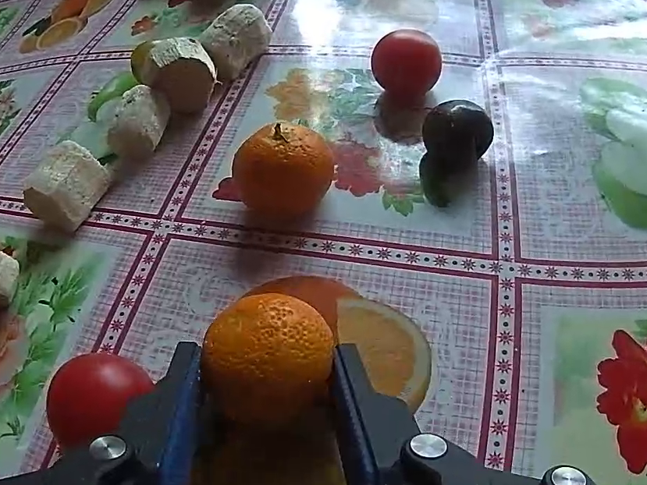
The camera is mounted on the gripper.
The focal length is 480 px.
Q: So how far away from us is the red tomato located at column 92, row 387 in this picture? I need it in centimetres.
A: The red tomato located at column 92, row 387 sits about 11.5 centimetres away.
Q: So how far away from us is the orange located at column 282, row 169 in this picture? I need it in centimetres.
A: The orange located at column 282, row 169 sits about 15.6 centimetres away.
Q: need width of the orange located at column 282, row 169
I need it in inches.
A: Around 1.4 inches across.
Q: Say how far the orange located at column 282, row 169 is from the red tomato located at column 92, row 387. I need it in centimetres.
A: My estimate is 8.9 centimetres.
